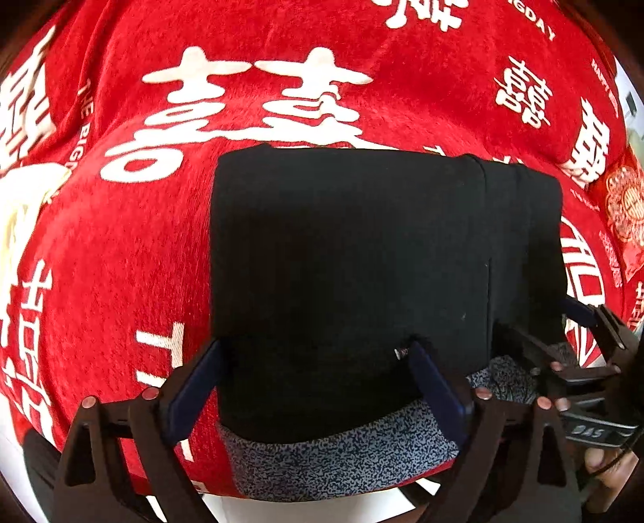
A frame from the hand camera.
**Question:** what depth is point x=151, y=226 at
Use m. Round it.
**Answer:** 0.17 m

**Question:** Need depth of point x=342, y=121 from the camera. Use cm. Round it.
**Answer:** 26 cm

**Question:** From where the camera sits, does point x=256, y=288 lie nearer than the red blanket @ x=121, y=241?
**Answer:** Yes

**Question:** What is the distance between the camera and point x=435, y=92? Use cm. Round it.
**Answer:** 31 cm

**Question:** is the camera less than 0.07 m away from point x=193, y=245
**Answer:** No

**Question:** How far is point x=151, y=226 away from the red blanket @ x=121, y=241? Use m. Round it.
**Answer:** 0.03 m

